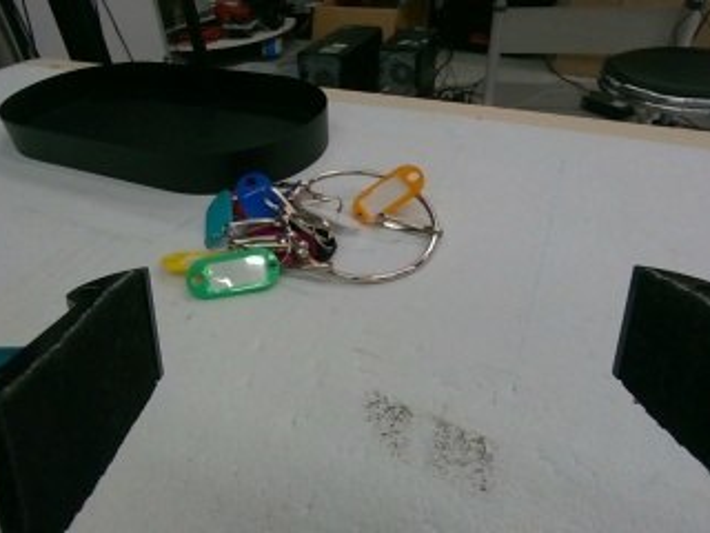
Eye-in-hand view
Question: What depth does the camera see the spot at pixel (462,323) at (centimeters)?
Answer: ~22 cm.

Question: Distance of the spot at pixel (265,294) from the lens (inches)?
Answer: ~10 in.

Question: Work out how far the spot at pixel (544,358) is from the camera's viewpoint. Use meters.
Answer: ~0.21 m.

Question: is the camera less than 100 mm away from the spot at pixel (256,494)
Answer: No.

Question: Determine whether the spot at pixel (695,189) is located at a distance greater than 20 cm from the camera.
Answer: Yes.

